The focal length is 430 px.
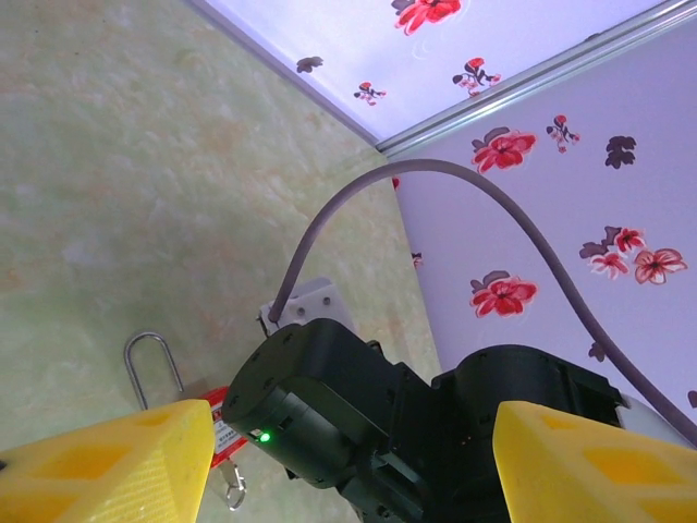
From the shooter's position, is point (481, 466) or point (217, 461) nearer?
point (481, 466)

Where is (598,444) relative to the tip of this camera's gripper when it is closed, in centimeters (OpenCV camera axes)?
(4.0, 0.0, -2.5)

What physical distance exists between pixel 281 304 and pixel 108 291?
11.6 centimetres

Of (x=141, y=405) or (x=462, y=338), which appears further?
(x=462, y=338)

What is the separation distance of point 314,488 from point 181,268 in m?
0.235

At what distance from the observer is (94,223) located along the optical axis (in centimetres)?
29.2

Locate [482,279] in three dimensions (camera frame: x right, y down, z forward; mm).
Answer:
(253, 34, 806)

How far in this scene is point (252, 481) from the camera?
338 millimetres

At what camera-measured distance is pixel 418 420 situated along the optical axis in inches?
7.97

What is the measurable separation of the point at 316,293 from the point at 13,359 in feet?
0.578

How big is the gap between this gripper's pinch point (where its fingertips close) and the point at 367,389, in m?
0.099

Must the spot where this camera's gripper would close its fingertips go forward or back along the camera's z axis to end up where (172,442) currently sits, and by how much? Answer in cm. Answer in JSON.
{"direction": "back", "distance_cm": 2.1}

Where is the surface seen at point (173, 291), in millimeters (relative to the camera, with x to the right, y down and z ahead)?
(-136, 24, 332)

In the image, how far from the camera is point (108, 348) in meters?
0.274

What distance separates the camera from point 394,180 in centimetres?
91.9

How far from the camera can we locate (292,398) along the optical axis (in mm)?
184

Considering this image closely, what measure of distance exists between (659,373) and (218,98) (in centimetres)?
74.1

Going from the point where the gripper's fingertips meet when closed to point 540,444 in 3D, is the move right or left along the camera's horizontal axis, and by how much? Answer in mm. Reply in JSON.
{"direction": "right", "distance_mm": 31}

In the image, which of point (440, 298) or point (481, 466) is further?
point (440, 298)

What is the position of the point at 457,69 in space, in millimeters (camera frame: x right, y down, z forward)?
(189, -332, 736)

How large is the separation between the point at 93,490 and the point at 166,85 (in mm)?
414

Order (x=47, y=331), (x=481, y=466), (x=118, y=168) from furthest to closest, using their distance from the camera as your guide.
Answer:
(x=118, y=168) → (x=47, y=331) → (x=481, y=466)

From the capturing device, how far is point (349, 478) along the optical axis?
199mm

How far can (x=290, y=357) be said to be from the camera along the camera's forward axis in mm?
190

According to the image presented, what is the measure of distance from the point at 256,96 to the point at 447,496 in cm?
48.7

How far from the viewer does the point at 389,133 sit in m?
0.886

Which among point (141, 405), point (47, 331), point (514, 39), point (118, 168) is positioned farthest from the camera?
point (514, 39)
